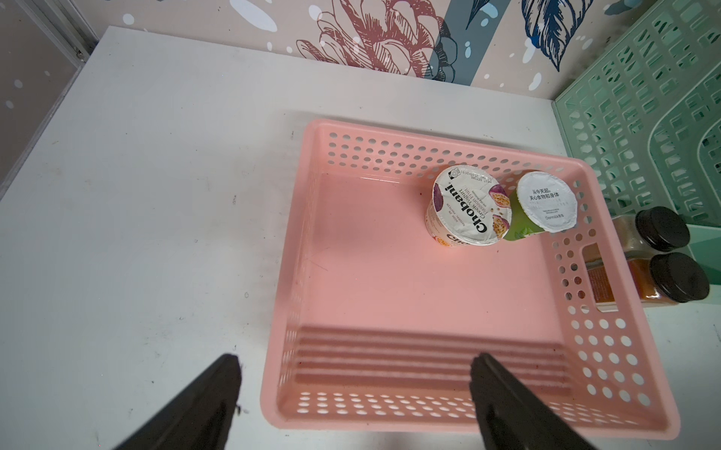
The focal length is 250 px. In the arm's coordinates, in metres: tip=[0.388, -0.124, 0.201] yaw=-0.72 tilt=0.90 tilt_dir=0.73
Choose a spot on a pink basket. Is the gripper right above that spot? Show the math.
Pink basket: pixel (391, 306)
Where the gripper would land: (329, 348)
Error right in the image ≈ 0.069 m
Error up in the image ≈ 0.041 m
Image right, in the arm's axes = (cos(yaw), sin(yaw)) = (cos(-0.72), sin(-0.72)) = (0.752, -0.659)
Image up, in the arm's axes = (-sin(yaw), cos(yaw)) = (0.659, 0.752)
Move = error right × image right + error up × image up = 0.069 × (0.752, -0.659) + 0.041 × (0.659, 0.752) = (0.079, -0.015) m
Goal = tip + move = (0.388, -0.124) + (0.079, -0.015) = (0.467, -0.139) m
Distance to move = √(0.079² + (-0.015)²) = 0.080 m
Lined up (within 0.02 m)? 0.080 ≥ 0.02, so no
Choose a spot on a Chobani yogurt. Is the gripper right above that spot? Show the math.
Chobani yogurt: pixel (469, 208)
Where the gripper would land: (329, 348)
Error right in the image ≈ 0.148 m
Error up in the image ≈ 0.133 m
Image right, in the arm's axes = (cos(yaw), sin(yaw)) = (cos(-0.72), sin(-0.72)) = (0.752, -0.659)
Image up, in the arm's axes = (-sin(yaw), cos(yaw)) = (0.659, 0.752)
Move = error right × image right + error up × image up = 0.148 × (0.752, -0.659) + 0.133 × (0.659, 0.752) = (0.199, 0.002) m
Goal = tip + move = (0.388, -0.124) + (0.199, 0.002) = (0.587, -0.122) m
Distance to move = √(0.199² + 0.002²) = 0.199 m
Lined up (within 0.02 m)? 0.199 ≥ 0.02, so no
